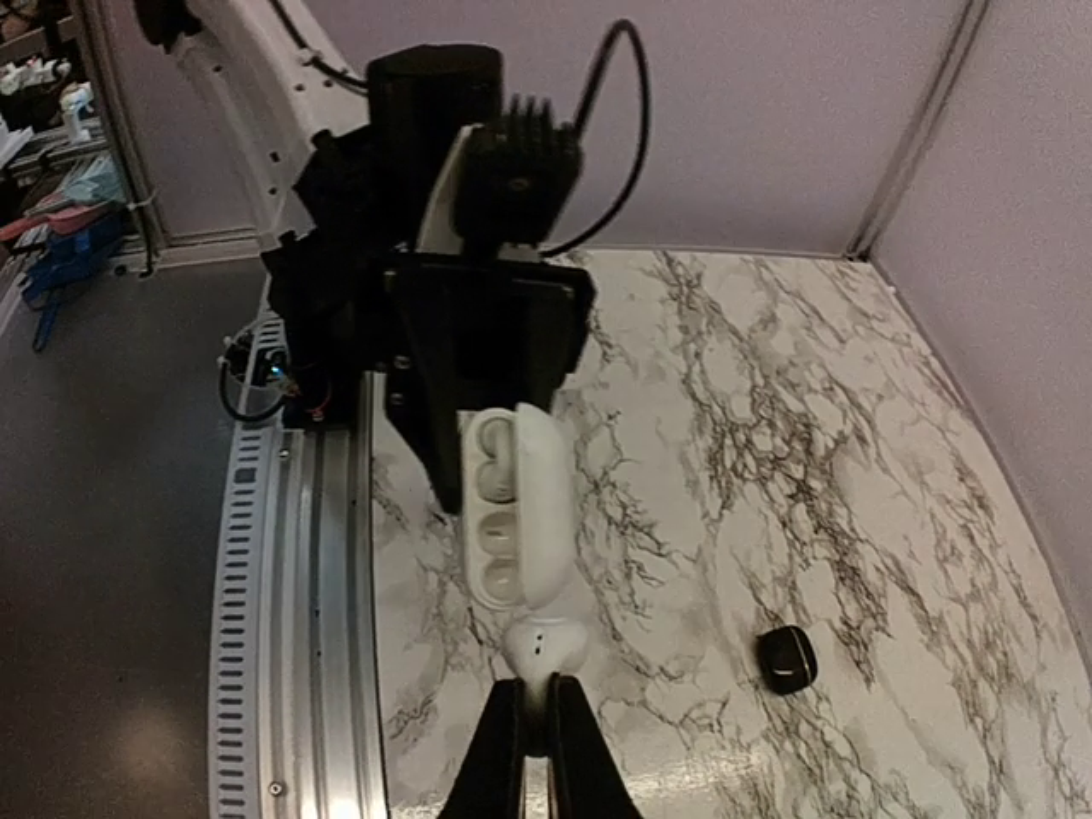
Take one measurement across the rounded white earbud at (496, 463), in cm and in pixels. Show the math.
True span ≈ 2.8 cm
Edge pixels: (496, 418), (496, 502)
Span in the image = 502 − 418 = 84 px
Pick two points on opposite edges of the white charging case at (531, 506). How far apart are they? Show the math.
True span ≈ 3.5 cm
Edge pixels: (462, 509), (571, 505)
Span in the image = √((571 − 462)² + (509 − 505)²) = 109 px
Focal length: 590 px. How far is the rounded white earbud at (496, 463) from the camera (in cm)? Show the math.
Distance from the camera = focal length × true span / span in the image = 590 × 2.8 / 84 = 19.7 cm
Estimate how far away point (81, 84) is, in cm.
73.1
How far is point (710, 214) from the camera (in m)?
0.751
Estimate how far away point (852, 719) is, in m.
0.378
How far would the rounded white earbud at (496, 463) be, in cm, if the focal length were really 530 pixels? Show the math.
Distance from the camera = focal length × true span / span in the image = 530 × 2.8 / 84 = 17.7 cm
